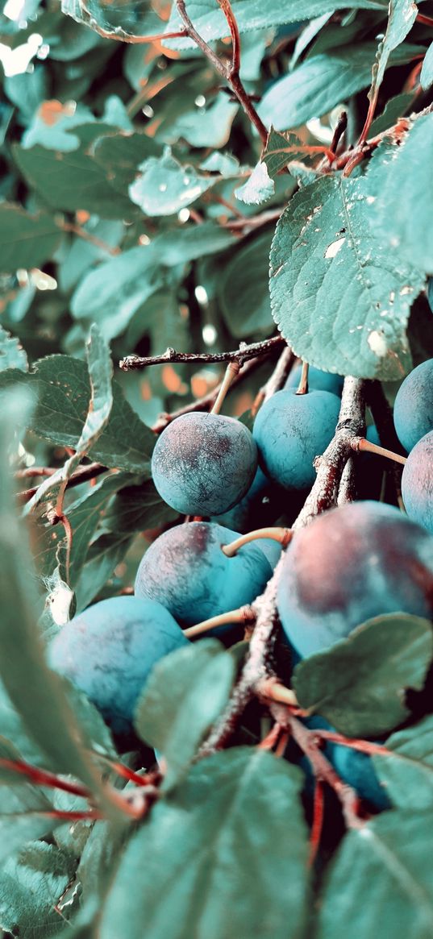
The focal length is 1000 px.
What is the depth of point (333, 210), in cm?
27.3
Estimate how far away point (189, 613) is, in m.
0.239
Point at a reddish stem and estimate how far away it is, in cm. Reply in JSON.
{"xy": [317, 820], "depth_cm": 18.3}
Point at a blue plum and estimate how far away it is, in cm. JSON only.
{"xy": [114, 653], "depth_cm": 20.8}
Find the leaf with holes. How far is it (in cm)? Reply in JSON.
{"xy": [342, 282], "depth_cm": 25.4}
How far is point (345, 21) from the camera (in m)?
0.354
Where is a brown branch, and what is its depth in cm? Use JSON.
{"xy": [202, 357], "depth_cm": 30.0}
